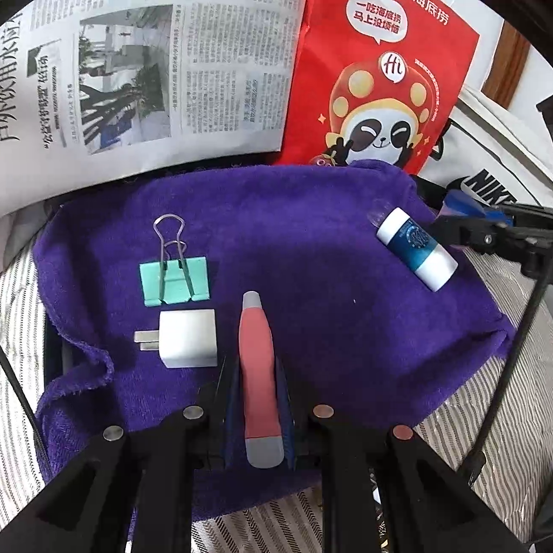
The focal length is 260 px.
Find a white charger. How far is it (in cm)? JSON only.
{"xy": [187, 337], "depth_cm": 12.1}
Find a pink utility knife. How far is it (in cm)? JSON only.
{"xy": [257, 383], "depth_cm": 11.2}
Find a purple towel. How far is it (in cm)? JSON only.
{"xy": [324, 340], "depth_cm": 15.9}
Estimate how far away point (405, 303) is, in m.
0.184
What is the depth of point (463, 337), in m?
0.175
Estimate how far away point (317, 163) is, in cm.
22.4
